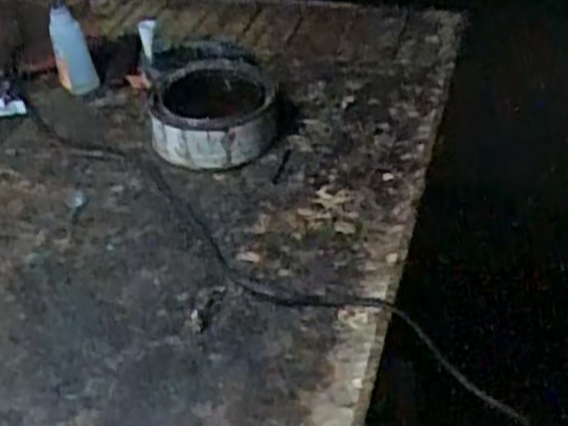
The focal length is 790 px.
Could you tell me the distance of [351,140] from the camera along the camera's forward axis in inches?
25.88

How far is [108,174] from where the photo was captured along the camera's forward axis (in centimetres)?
63.4

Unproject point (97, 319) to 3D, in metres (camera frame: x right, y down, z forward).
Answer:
(-0.123, 0.071, 0.520)

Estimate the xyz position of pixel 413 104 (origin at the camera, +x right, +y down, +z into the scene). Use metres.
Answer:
(0.115, -0.097, 0.707)

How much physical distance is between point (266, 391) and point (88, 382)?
0.11m

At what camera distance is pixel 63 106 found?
72.7 cm

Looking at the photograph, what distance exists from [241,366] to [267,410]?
0.04m

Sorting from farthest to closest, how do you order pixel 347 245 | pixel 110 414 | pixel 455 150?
pixel 455 150 > pixel 347 245 > pixel 110 414

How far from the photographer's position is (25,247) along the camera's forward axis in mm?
583

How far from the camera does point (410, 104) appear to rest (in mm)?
704

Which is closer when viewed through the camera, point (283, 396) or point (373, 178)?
point (283, 396)

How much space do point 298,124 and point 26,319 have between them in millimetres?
281

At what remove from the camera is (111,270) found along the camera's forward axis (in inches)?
21.91

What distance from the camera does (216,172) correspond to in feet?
2.09

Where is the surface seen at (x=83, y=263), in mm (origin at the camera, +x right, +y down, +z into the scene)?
(-146, 36, 567)

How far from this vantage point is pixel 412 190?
0.61 meters

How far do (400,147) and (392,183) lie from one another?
5.3 cm

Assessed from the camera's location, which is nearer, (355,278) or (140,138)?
(355,278)

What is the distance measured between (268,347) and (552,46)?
310mm

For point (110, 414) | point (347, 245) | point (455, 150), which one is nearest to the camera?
point (110, 414)

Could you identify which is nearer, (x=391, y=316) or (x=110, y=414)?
(x=110, y=414)

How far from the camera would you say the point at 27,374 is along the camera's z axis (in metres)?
0.49

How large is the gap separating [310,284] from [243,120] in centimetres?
16.1
